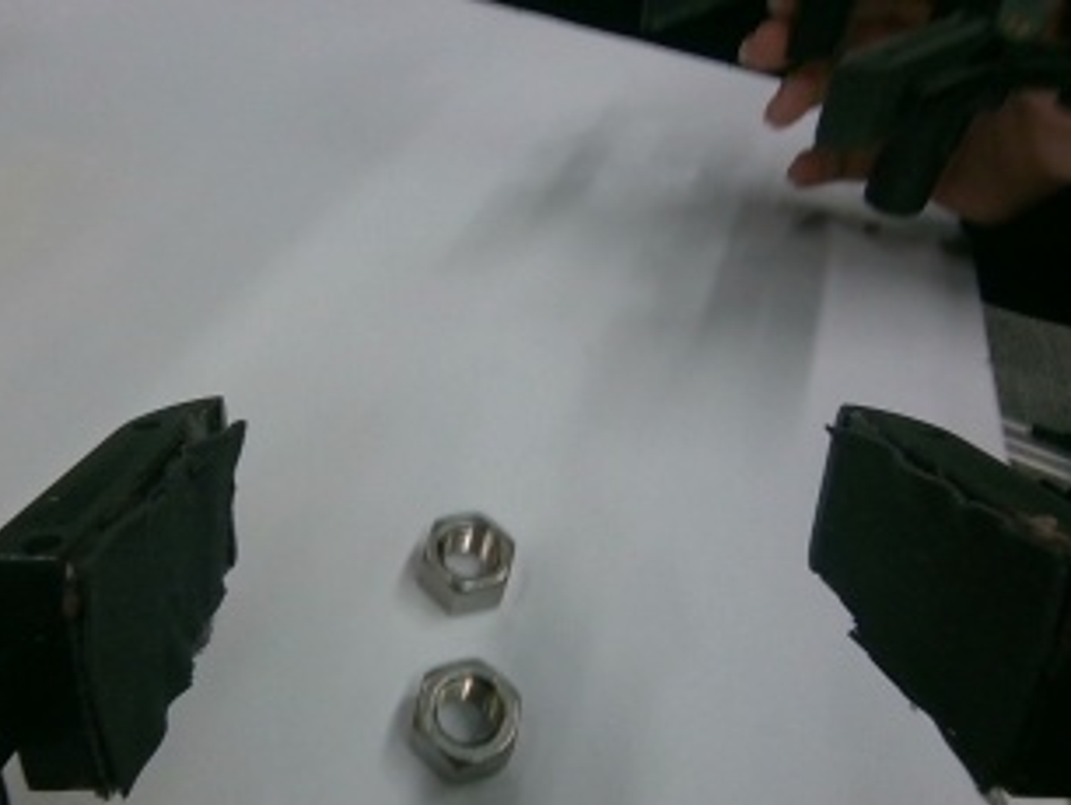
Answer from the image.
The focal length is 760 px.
Q: What depth would a depth sensor at the camera report for the small steel hex nut located at (467, 708) in inches?
A: Close to 6.4in.
Q: Give your best guess for how wide the small steel hex nut located at (467, 708) is. Measure in inches.
A: Somewhere near 0.8in.
